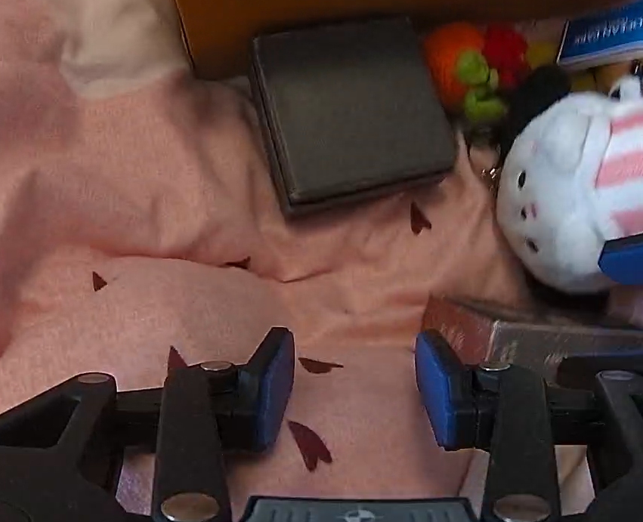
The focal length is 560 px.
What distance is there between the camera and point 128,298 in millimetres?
157

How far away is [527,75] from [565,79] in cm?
1.7

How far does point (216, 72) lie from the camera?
0.227 meters

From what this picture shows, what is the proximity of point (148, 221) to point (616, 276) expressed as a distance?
5.99 inches

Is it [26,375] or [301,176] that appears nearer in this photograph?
[26,375]

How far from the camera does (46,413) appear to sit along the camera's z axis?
0.085 meters

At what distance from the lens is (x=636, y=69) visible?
0.651 feet

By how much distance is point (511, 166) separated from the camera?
0.669 ft

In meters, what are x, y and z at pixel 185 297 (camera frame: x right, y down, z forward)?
(-0.041, 0.011, 0.169)

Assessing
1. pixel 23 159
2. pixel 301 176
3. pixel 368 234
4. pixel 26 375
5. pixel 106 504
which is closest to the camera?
pixel 106 504

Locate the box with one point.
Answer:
(508, 332)

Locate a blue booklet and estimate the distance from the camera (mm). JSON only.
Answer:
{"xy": [613, 30], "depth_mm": 208}

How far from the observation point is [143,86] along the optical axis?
196 millimetres

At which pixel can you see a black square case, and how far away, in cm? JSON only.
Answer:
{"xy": [349, 113], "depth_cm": 20.2}

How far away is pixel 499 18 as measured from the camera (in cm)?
24.6

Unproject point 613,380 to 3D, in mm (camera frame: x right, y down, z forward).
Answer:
(52, 22, 92)

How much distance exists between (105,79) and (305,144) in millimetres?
78

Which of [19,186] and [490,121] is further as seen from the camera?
[490,121]

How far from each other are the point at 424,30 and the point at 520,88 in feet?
0.172

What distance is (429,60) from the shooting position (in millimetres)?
222
